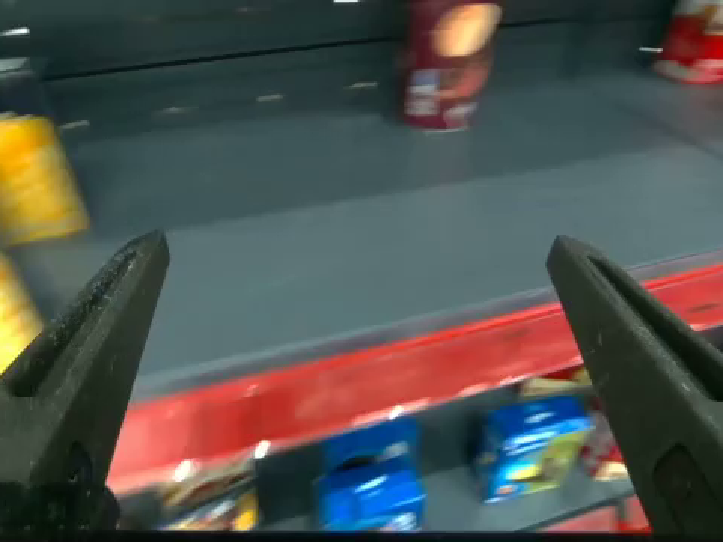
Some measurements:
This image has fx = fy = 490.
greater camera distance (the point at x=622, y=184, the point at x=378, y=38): the point at x=378, y=38
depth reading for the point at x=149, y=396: 10 inches
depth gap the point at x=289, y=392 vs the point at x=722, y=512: 8 inches
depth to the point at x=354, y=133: 17 inches
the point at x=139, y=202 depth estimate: 14 inches
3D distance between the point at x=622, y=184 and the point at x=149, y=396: 14 inches
